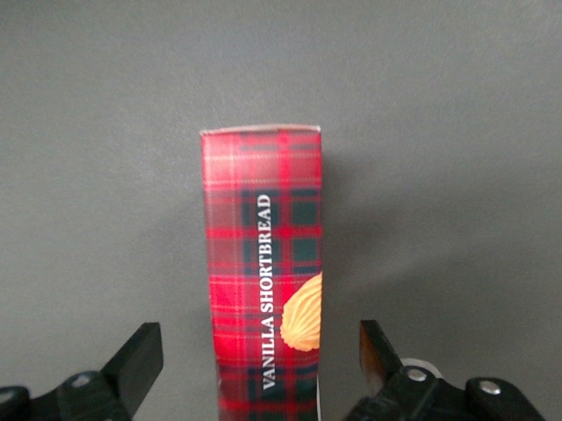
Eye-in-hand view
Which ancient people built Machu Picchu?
The Inca built Machu Picchu.
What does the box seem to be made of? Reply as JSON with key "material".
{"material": "cardboard"}
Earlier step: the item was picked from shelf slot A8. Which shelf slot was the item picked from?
Slot A8
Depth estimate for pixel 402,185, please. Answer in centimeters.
21.0
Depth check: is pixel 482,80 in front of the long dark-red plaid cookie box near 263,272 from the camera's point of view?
No.
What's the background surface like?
Plain grey surface
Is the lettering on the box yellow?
No, it's white.
